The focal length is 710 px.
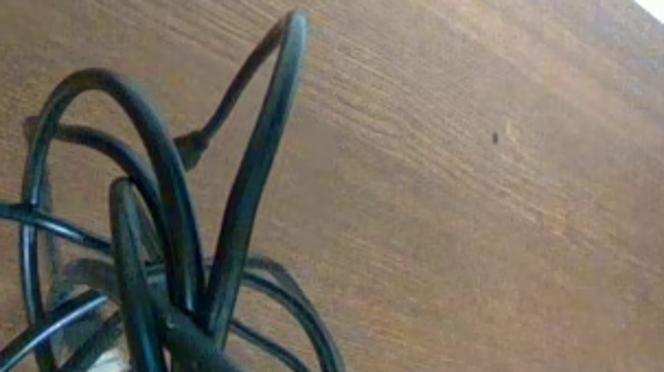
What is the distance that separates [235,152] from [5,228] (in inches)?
4.31

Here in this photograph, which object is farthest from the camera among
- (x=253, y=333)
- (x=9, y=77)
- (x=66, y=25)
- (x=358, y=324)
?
(x=358, y=324)

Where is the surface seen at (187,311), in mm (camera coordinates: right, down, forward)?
(-20, 18, 98)

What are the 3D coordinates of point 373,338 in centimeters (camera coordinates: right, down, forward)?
(1.7, 7.0, 33.8)

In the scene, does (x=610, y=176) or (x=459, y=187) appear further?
(x=610, y=176)

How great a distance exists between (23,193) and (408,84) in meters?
0.235

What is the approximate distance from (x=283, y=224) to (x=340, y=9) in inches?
5.19

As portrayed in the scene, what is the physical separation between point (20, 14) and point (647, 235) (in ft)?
1.475

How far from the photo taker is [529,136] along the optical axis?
1.562ft

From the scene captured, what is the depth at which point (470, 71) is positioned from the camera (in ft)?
1.478

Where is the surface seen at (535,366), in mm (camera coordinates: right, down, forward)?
(107, 97, 416)

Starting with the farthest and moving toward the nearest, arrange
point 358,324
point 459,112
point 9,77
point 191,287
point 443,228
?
1. point 459,112
2. point 443,228
3. point 358,324
4. point 9,77
5. point 191,287

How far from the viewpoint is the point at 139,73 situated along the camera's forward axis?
286mm

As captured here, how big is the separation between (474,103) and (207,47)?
0.190m

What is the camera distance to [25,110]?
24.8 cm

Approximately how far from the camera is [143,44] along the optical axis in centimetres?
29.2

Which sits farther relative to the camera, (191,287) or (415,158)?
(415,158)

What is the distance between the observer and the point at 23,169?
0.241 m

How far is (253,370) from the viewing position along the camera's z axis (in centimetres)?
28.8

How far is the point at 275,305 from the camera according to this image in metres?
0.304

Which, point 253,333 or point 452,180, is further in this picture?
point 452,180

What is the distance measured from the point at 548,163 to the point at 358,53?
16.5cm

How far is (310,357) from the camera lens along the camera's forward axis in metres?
0.310
